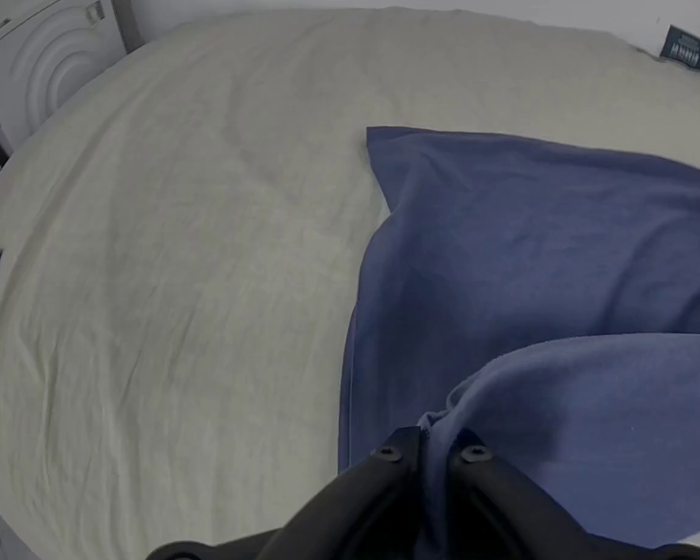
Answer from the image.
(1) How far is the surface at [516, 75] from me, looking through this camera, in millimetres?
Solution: 394 mm
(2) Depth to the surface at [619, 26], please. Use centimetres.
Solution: 59.8 cm
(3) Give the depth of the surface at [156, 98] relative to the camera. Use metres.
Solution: 0.467 m
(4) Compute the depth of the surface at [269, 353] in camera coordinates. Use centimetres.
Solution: 20.9 cm
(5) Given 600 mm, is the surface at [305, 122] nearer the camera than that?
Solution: yes
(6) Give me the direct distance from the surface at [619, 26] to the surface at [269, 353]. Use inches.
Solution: 47.1 in
